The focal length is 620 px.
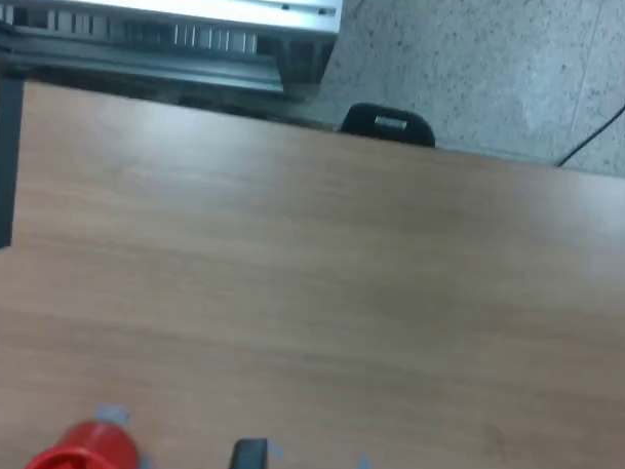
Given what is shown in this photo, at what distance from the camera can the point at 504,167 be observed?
0.589 meters

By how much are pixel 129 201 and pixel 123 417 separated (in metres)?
0.211

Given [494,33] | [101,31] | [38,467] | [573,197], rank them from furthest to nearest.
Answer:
[494,33], [101,31], [573,197], [38,467]

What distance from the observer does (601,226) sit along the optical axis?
598 mm

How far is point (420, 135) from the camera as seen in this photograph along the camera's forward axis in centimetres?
87.9

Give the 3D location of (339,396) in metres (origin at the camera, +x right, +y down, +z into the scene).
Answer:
(0.026, 0.160, 0.617)

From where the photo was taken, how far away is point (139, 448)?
24.40 inches

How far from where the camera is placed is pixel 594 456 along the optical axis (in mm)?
632

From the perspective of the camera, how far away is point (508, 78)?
1.280 m

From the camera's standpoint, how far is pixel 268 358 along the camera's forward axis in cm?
61.0

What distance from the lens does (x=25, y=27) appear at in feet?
3.626

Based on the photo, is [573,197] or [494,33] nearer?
[573,197]

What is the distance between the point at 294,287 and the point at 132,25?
0.718 metres

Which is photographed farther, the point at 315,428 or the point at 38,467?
the point at 315,428

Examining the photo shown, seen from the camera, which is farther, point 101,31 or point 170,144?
point 101,31

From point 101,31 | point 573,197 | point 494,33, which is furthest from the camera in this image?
point 494,33

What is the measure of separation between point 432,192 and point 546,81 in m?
0.828

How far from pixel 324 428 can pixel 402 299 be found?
0.495 ft

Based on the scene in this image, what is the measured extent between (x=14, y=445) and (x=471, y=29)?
107.6cm

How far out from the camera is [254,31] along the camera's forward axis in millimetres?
547

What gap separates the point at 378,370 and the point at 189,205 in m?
0.243

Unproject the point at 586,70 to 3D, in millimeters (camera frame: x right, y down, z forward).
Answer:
(555, -333, 1285)

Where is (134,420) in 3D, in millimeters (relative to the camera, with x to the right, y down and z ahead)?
(-173, 181, 616)
